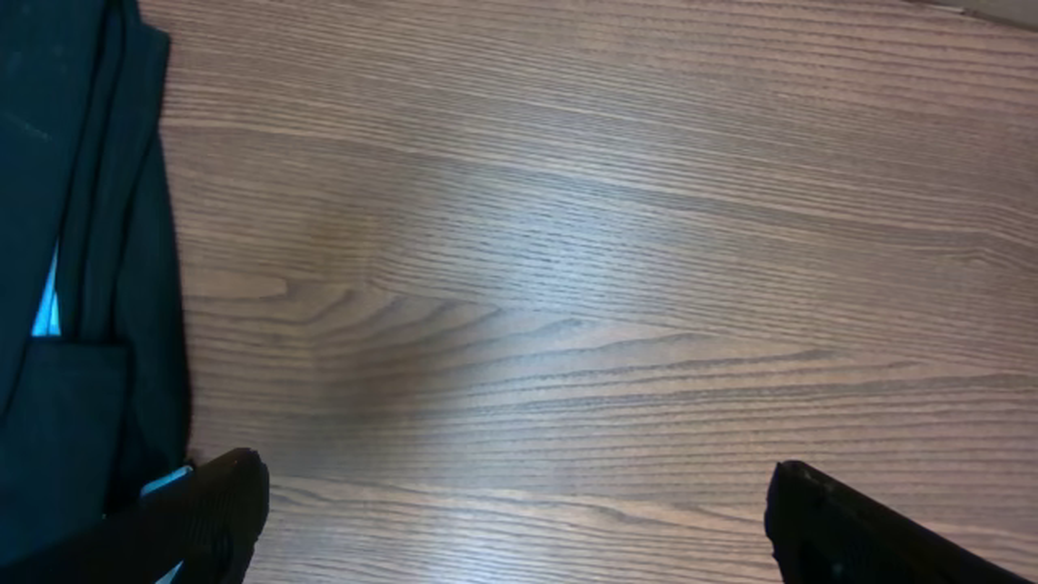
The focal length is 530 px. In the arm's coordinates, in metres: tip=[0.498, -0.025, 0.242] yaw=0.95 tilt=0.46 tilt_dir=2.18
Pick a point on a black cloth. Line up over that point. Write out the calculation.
Black cloth: at (94, 406)
Where the gripper would land: (456, 336)
Offset right in the picture ≈ -0.196 m
Offset up in the picture ≈ -0.034 m
Picture right, in the arm's axes = (cos(yaw), sin(yaw)) = (cos(0.95), sin(0.95)) = (0.582, 0.813)
Picture up, in the arm's axes = (-sin(yaw), cos(yaw)) = (-0.813, 0.582)
Move = offset right × picture right + offset up × picture up = -0.196 × (0.582, 0.813) + (-0.034) × (-0.813, 0.582) = (-0.086, -0.179) m
New position = tip + move = (0.498, -0.025) + (-0.086, -0.179) = (0.412, -0.204) m
Distance to move = √((-0.086)² + (-0.179)²) = 0.199 m
Lined up before the move (within 0.02 m)? 0.199 ≥ 0.02, so no
